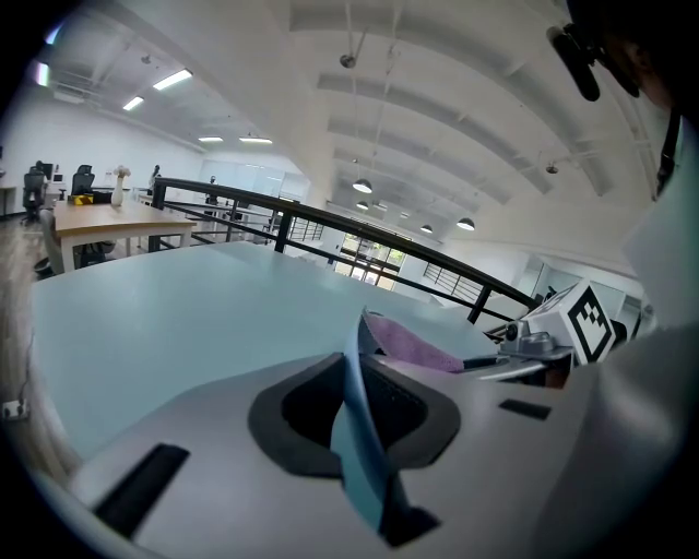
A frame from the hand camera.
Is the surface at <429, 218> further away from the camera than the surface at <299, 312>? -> yep
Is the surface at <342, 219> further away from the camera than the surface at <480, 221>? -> nope
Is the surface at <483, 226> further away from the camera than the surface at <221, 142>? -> yep
